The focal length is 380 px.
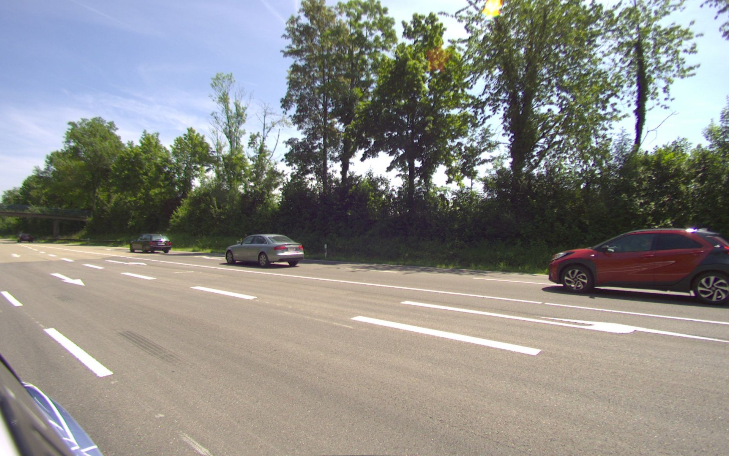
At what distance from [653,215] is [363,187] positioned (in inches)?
701

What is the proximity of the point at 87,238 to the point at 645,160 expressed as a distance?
7875 cm

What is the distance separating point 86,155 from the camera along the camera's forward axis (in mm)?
62498

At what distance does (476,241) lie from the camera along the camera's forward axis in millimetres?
20771

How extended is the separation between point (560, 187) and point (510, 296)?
1318 centimetres

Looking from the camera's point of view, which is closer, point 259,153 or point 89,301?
point 89,301

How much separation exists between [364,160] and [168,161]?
115 ft

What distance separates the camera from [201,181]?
148 ft

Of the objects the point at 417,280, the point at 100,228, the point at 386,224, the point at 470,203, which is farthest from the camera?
the point at 100,228

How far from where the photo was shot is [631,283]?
830cm

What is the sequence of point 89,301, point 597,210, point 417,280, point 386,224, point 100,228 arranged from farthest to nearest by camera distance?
point 100,228 > point 386,224 > point 597,210 > point 417,280 > point 89,301

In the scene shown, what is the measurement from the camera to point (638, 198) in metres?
16.7

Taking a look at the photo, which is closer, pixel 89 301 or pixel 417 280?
pixel 89 301

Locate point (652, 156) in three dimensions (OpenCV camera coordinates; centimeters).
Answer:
(1403, -325, 1813)

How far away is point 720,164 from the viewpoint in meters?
15.8

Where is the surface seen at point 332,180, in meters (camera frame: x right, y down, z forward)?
(-2.20, -3.73, 31.47)

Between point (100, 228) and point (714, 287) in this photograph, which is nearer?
point (714, 287)

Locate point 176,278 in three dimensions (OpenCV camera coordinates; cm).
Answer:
(-636, 176, 1320)

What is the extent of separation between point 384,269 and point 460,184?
15.3 metres

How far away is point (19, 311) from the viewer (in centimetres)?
752

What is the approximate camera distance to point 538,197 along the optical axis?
1902 centimetres

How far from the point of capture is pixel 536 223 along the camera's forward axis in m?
18.9

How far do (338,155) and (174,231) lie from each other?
2796cm
